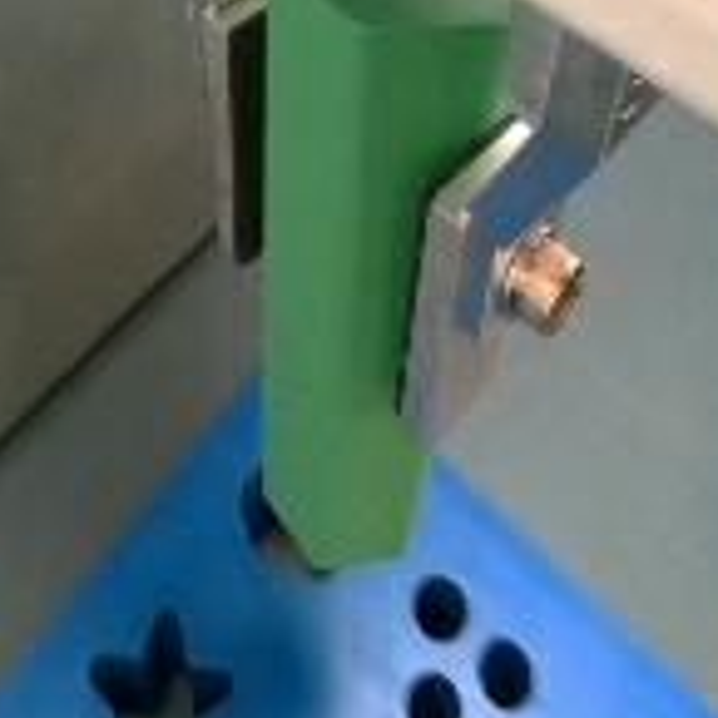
The estimated depth of pixel 670,200 from the camera is 437 millimetres.
Of pixel 354,299 and pixel 111,32, the camera is farther from pixel 111,32.
Along the camera's viewing axis, pixel 299,146 is 123 millimetres out.
Seen from the camera, of pixel 631,522 and pixel 413,319 the further one is pixel 631,522.
Pixel 210,86 is at a depth of 136 millimetres.
Between pixel 299,146 and pixel 111,32, the distance is 255 millimetres.
